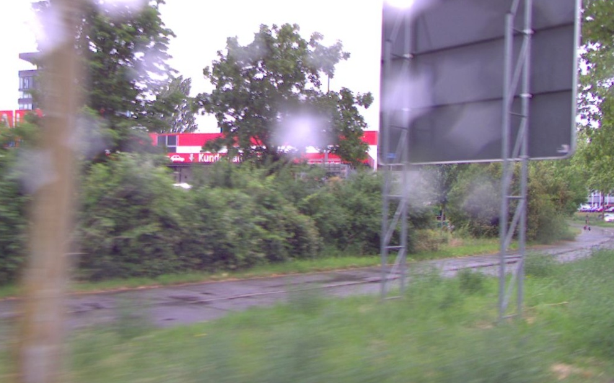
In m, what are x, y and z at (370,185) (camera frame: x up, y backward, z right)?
(0.19, -20.33, 1.98)

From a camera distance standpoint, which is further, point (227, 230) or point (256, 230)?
point (256, 230)

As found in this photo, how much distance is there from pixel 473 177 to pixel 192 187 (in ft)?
64.1

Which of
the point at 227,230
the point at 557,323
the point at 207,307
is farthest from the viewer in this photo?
the point at 227,230

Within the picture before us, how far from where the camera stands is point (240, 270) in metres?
13.5

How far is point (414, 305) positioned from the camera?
8.40m

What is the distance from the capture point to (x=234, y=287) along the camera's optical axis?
11.3m

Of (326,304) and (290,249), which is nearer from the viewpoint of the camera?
(326,304)

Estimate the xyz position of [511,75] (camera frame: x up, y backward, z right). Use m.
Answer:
(1.34, -8.02, 2.42)

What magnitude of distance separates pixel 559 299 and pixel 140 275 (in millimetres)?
7232

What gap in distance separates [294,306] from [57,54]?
5118 millimetres

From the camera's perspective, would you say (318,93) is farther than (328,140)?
No

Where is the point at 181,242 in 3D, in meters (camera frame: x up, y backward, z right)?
(-1.05, -12.79, -2.64)

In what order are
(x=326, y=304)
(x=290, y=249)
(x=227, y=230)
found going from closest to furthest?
(x=326, y=304) < (x=227, y=230) < (x=290, y=249)

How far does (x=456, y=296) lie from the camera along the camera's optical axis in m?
8.38

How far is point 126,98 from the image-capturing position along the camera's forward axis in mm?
21940

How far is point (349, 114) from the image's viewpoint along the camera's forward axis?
23.8 m

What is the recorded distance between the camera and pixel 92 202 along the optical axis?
11188 mm

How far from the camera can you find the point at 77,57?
3.55m

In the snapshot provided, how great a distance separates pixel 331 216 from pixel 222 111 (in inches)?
310

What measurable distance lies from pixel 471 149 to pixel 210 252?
614 centimetres

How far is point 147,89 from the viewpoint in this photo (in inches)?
840

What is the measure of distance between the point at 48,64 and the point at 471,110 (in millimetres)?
6763
